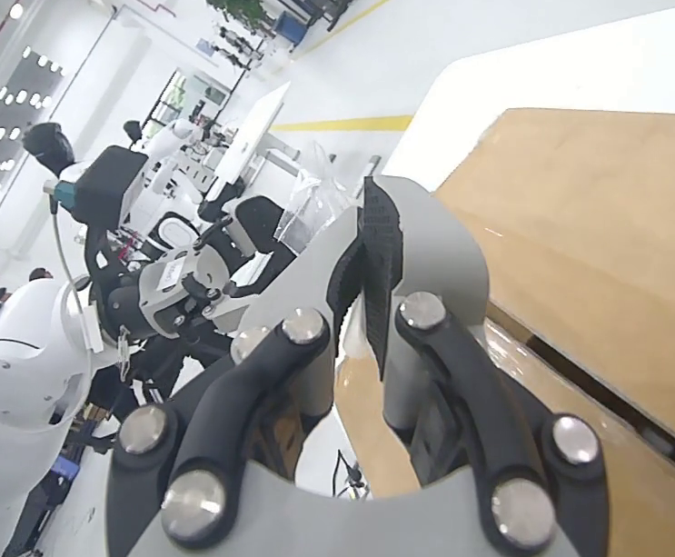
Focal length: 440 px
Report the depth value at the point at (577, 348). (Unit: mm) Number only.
168
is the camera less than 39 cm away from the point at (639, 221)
yes
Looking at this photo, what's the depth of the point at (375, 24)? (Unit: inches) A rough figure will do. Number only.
143
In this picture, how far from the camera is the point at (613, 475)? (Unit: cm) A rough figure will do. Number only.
14
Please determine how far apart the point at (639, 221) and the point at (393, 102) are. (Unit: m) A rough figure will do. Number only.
2.59
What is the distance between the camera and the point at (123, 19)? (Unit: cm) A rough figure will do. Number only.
622
